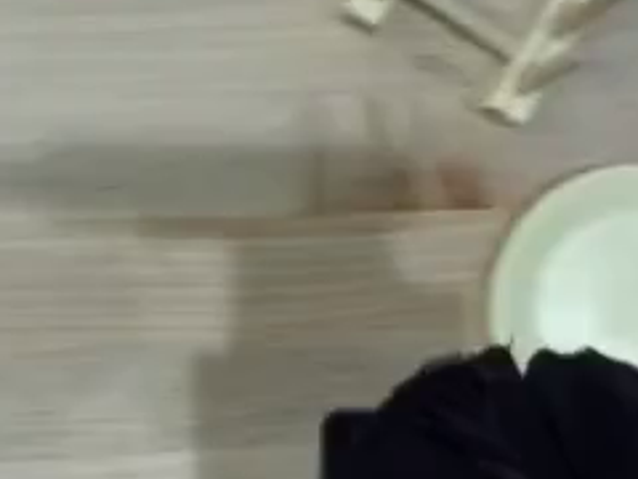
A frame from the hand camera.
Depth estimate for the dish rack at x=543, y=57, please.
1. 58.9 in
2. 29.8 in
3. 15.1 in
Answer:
3
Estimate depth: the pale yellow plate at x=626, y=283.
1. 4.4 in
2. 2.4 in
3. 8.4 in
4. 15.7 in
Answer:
4
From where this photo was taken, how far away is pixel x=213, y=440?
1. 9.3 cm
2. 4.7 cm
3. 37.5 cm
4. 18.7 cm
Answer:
3
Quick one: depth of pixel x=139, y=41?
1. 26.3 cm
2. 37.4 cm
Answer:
2
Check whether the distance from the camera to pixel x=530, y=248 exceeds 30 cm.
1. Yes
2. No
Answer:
1
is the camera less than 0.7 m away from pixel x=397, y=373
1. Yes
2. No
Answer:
1
